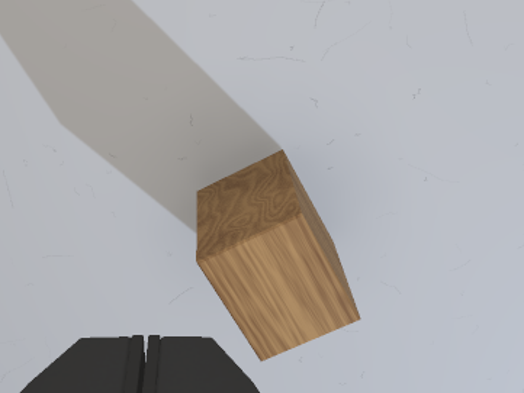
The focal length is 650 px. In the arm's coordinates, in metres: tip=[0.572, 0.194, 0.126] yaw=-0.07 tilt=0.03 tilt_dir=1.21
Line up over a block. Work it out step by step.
Block: at (272, 257)
Where the gripper would land: (174, 91)
Gap right in the picture ≈ 0.030 m
Gap up in the picture ≈ -0.036 m
Picture right, in the arm's axes = (cos(yaw), sin(yaw)) = (cos(-0.07), sin(-0.07)) = (0.998, -0.070)
Picture up, in the arm's axes = (-sin(yaw), cos(yaw)) = (0.070, 0.998)
Move = gap right × picture right + gap up × picture up = 0.030 × (0.998, -0.070) + (-0.036) × (0.070, 0.998) = (0.027, -0.038) m
Goal = tip + move = (0.572, 0.194) + (0.027, -0.038) = (0.599, 0.156) m
Length of the move = √(0.027² + (-0.038)²) = 0.047 m
Lined up to begin with (within 0.02 m)? 0.047 ≥ 0.02, so no
